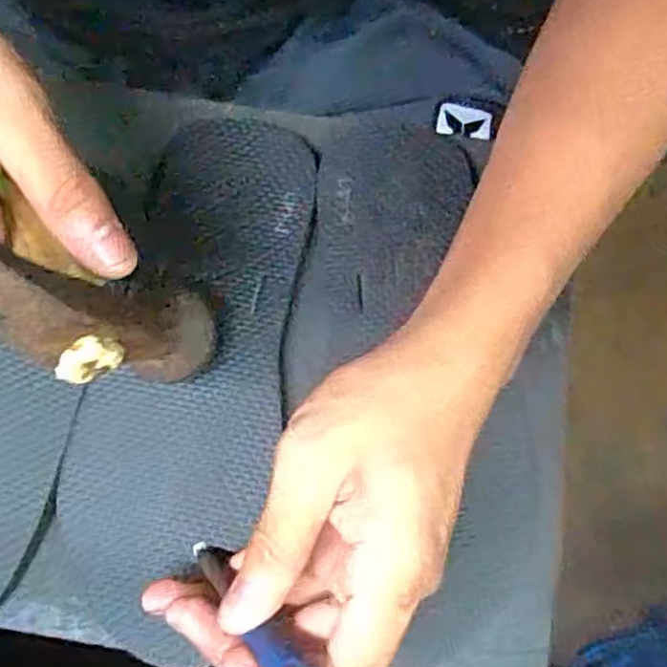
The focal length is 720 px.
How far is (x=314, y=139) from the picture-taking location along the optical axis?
365 millimetres

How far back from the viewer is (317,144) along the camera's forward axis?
36.3cm

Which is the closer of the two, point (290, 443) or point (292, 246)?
point (290, 443)

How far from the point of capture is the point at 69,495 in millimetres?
316

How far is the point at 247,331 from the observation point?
0.334 meters

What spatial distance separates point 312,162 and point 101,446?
0.167 metres

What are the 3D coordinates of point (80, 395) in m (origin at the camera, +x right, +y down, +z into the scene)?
(-0.114, 0.028, 0.325)

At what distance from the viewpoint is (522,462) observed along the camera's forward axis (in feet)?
1.059

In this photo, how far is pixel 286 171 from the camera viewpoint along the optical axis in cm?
35.6

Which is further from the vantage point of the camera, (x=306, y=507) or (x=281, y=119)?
(x=281, y=119)

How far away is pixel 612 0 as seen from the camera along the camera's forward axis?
0.911 ft

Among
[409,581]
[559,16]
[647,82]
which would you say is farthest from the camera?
[559,16]

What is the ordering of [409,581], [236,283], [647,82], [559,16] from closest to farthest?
[409,581] → [647,82] → [559,16] → [236,283]

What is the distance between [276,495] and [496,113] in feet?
0.825

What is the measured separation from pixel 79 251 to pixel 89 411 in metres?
0.104

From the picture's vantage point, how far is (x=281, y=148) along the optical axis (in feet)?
1.190

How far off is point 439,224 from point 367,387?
0.382 feet

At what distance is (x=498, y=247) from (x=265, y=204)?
0.417ft

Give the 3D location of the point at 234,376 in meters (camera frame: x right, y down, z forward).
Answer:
(-0.045, 0.020, 0.328)

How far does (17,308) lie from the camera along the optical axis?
21.1cm

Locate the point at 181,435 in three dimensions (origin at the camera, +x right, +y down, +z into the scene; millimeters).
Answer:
(-68, 45, 322)

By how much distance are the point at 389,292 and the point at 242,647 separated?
0.166 meters
